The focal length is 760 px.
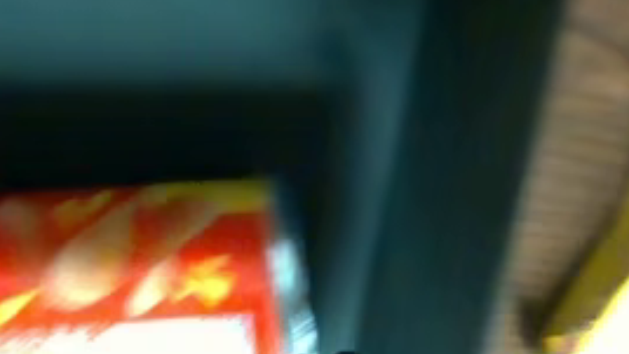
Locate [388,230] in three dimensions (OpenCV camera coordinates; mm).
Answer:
(19, 14, 197)

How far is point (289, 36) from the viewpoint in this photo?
191mm

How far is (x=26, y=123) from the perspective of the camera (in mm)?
185

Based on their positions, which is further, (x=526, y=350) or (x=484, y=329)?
(x=526, y=350)

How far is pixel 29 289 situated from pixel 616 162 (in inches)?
6.26

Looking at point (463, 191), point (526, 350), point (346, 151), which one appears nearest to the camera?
point (463, 191)

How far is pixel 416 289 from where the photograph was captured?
0.556ft

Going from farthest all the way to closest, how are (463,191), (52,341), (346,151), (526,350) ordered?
(526,350) > (346,151) > (463,191) > (52,341)

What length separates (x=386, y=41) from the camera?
195 mm

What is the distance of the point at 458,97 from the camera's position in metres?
0.163

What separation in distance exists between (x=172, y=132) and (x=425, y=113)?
63mm

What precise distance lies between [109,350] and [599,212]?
14.5 cm

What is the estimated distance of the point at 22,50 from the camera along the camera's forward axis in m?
0.182

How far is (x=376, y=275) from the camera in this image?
0.200 m

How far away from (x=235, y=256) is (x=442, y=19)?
0.080 m

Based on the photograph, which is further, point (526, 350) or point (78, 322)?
point (526, 350)

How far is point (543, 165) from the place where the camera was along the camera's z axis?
0.692ft

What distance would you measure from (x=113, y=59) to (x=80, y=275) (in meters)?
0.069

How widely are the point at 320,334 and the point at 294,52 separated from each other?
0.249 ft

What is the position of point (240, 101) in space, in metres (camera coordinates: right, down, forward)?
(-0.019, -0.019, 0.192)

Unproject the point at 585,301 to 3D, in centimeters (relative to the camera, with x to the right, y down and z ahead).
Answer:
(7.1, 3.2, 20.1)

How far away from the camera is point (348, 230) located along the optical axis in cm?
20.4

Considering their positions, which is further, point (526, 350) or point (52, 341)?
point (526, 350)
